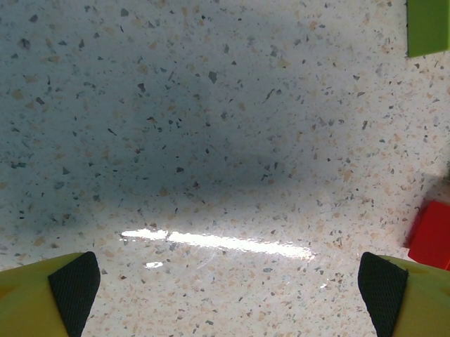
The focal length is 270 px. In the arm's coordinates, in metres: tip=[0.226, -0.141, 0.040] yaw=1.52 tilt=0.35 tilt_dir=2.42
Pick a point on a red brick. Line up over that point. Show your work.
Red brick: at (432, 235)
Where the gripper would land: (214, 231)
Gap right in the picture: about 0.105 m
Gap up in the picture: about -0.007 m
Picture right, in the arm's axes = (cos(yaw), sin(yaw)) = (cos(1.52), sin(1.52)) = (0.051, 0.999)
Picture up, in the arm's axes = (-sin(yaw), cos(yaw)) = (-0.999, 0.051)
Move = gap right * picture right + gap up * picture up = 0.105 * (0.051, 0.999) + (-0.007) * (-0.999, 0.051) = (0.012, 0.105) m
Goal = tip + move = (0.226, -0.141) + (0.012, 0.105) = (0.238, -0.036) m
Distance to move = sqrt(0.012^2 + 0.105^2) = 0.106 m
Already lined up (within 0.02 m)? 0.106 >= 0.02, so no
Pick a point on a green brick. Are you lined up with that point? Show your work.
Green brick: at (427, 27)
Where the gripper would land: (214, 231)
Gap right in the picture: about 0.087 m
Gap up in the picture: about 0.087 m
Picture right, in the arm's axes = (cos(yaw), sin(yaw)) = (cos(1.52), sin(1.52)) = (0.051, 0.999)
Picture up, in the arm's axes = (-sin(yaw), cos(yaw)) = (-0.999, 0.051)
Move = gap right * picture right + gap up * picture up = 0.087 * (0.051, 0.999) + 0.087 * (-0.999, 0.051) = (-0.082, 0.091) m
Goal = tip + move = (0.226, -0.141) + (-0.082, 0.091) = (0.144, -0.050) m
Distance to move = sqrt((-0.082)^2 + 0.091^2) = 0.122 m
Lined up (within 0.02 m)? 0.122 >= 0.02, so no
